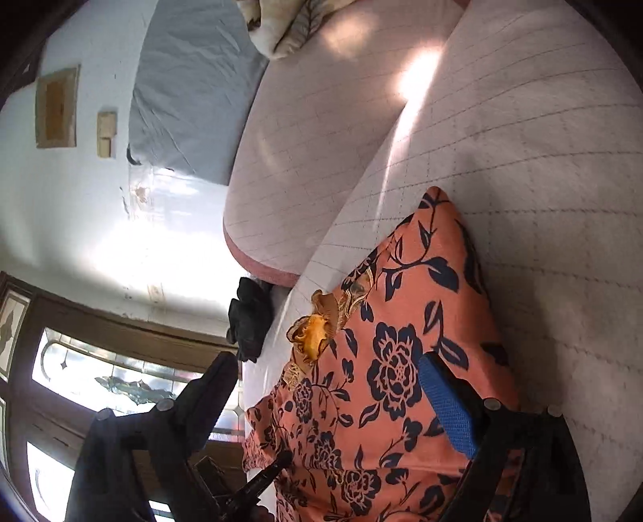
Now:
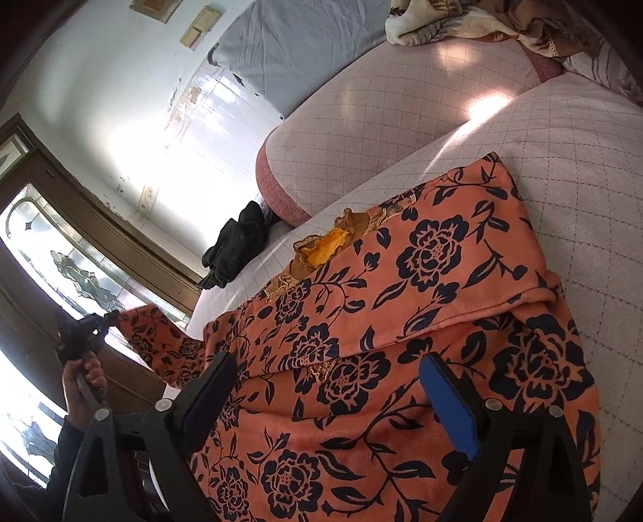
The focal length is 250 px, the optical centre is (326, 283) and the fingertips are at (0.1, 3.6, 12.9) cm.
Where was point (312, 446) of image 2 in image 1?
out of view
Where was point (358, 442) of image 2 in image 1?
out of view
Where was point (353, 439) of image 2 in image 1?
out of view
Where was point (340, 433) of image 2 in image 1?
out of view
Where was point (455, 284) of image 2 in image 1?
[419, 425]
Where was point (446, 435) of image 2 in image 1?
out of view
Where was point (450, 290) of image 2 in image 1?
[415, 431]
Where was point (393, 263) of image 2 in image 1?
[365, 379]
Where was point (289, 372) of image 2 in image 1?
[320, 468]
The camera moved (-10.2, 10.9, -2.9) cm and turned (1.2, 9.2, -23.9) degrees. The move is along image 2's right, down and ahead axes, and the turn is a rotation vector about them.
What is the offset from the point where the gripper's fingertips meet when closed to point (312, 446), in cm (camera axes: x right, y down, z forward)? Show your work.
Match in image 1: out of view, so can't triangulate
Depth by eye ≈ 16.8 cm
Right of the camera ≈ -1.1 cm
Down from the camera ≈ 13.1 cm
From the fingertips = (right, down, depth) − fingertips = (-1.1, 13.1, 16.8) − (0.1, 3.6, 12.9) = (-1.2, 9.5, 3.9) cm
Is that point where the fingertips would close? no
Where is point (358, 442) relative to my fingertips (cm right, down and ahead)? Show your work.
Match in image 1: out of view, so can't triangulate
Depth by eye ≈ 14.6 cm
Right of the camera ≈ 2.2 cm
Down from the camera ≈ 11.0 cm
From the fingertips = (right, down, depth) − fingertips = (2.2, 11.0, 14.6) − (0.1, 3.6, 12.9) = (2.1, 7.4, 1.7) cm
Is that point where the fingertips would close? no
